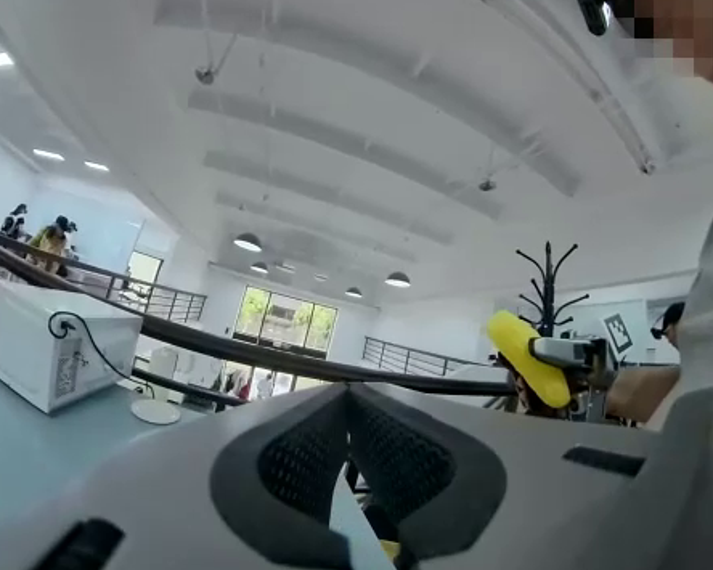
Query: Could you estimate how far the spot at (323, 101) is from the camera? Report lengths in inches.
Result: Maybe 99.9 in.
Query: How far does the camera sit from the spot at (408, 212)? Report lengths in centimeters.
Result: Somewhere near 484.7 cm.
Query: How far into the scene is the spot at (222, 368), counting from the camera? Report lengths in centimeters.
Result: About 692.8 cm.
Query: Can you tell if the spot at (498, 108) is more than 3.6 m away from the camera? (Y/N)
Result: N
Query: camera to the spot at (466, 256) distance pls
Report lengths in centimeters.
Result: That's 554.6 cm.
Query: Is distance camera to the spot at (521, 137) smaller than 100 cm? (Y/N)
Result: N
